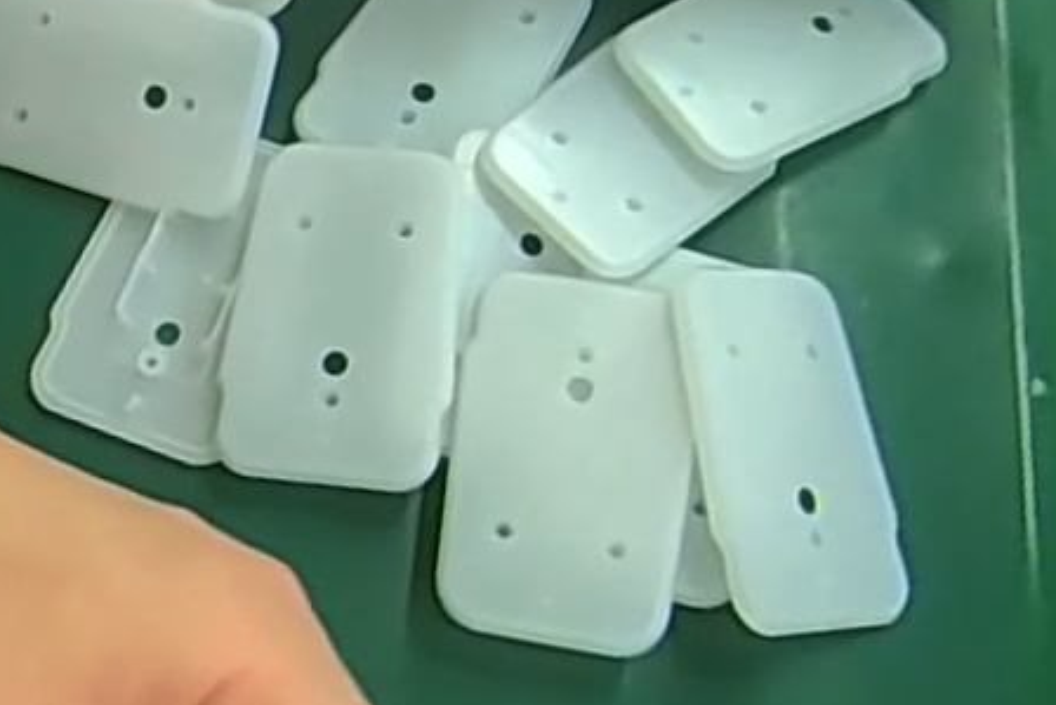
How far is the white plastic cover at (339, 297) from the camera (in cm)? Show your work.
Opposite edges: (339, 146), (339, 489)
True span ≈ 6.7 cm
Apparent span = 489 − 146 = 343 px
Focal length ≈ 1470 px
Depth = focal length × true span ÷ apparent span = 1470 × 6.7 ÷ 343 = 28.7 cm
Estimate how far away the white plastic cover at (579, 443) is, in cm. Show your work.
Opposite edges: (591, 281), (541, 645)
True span ≈ 6.9 cm
Apparent span = √((591 − 541)² + (645 − 281)²) = 367 px
Depth = focal length × true span ÷ apparent span = 1470 × 6.9 ÷ 367 = 27.6 cm
